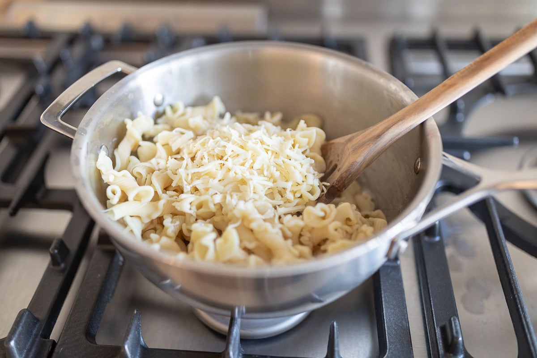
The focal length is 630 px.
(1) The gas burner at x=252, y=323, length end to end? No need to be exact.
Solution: Maybe 8 cm.
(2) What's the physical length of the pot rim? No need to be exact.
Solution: Probably 24 cm.
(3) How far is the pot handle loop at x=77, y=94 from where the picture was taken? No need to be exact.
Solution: About 49 cm from the camera.
